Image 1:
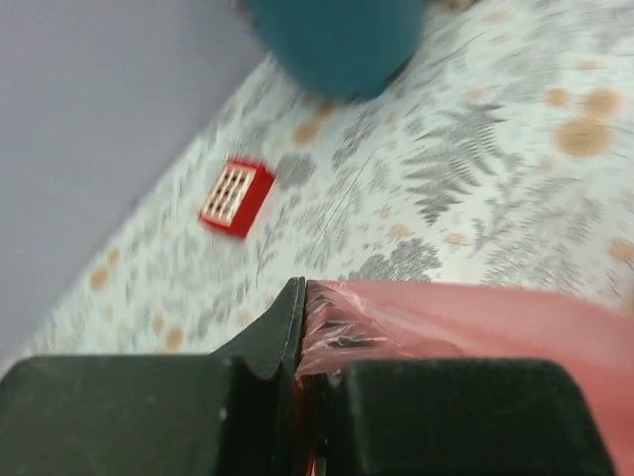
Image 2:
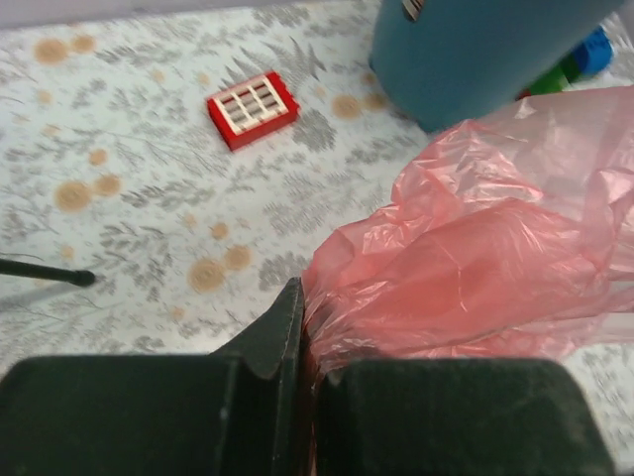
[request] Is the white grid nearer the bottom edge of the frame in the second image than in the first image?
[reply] No
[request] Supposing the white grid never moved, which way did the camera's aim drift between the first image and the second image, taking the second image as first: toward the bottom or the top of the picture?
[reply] The top
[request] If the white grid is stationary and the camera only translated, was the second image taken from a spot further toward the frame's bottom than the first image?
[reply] Yes
